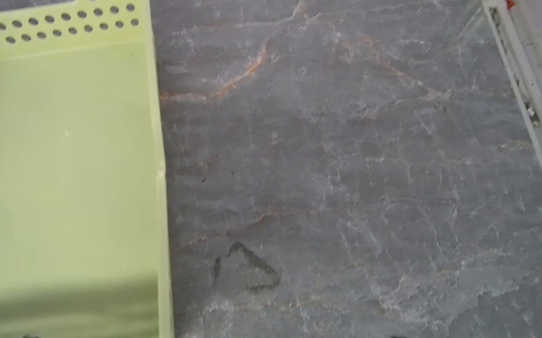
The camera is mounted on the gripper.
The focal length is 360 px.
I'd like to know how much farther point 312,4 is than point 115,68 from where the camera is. Roughly 2.1in
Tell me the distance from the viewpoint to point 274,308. Roughly 10.0in
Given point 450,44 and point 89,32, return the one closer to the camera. Point 89,32
